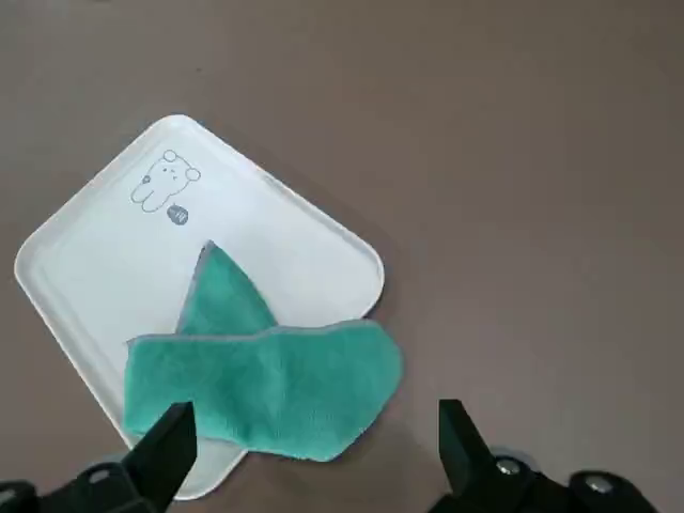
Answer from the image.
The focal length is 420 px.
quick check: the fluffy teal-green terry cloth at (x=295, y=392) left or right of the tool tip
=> left
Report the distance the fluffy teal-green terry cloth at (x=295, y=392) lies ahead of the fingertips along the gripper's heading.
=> 0.101 metres
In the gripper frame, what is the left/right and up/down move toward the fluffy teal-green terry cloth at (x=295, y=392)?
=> left by 0.022 metres; down by 0.042 metres
